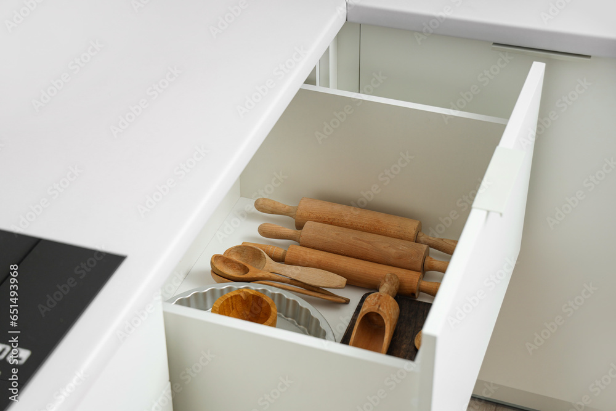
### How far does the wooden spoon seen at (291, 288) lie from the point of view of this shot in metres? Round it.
1.6m.

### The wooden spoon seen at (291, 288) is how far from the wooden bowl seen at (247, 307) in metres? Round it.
0.1m.

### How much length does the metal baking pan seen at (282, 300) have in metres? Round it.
0.3m.

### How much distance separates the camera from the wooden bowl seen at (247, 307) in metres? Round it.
1.6m.

